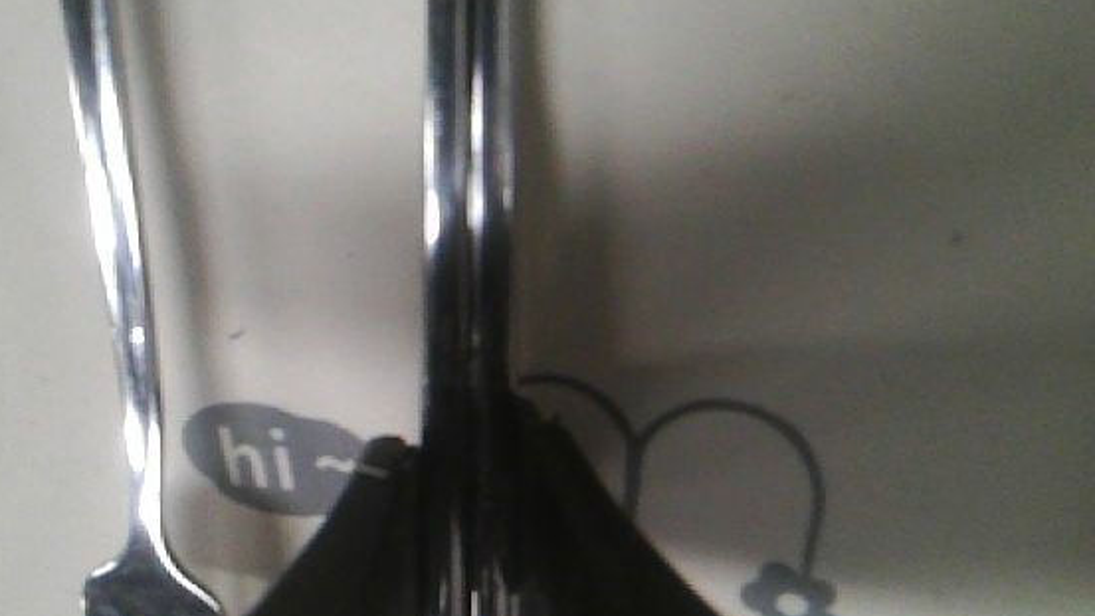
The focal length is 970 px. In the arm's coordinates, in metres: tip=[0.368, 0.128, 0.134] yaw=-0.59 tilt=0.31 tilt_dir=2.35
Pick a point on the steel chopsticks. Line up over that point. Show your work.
Steel chopsticks: at (466, 88)
Going straight down, the gripper lands at: (498, 476)
Error right in the picture ≈ -0.005 m
Error up in the picture ≈ 0.049 m
Picture right, in the arm's axes = (cos(yaw), sin(yaw)) = (cos(-0.59), sin(-0.59)) = (0.831, -0.556)
Picture up, in the arm's axes = (-sin(yaw), cos(yaw)) = (0.556, 0.831)
Move = error right × picture right + error up × picture up = -0.005 × (0.831, -0.556) + 0.049 × (0.556, 0.831) = (0.023, 0.043) m
Target = tip + move = (0.368, 0.128) + (0.023, 0.043) = (0.391, 0.171) m
Length of the move = √(0.023² + 0.043²) = 0.049 m
Lined up before moving (within 0.02 m)? 0.049 ≥ 0.02, so no
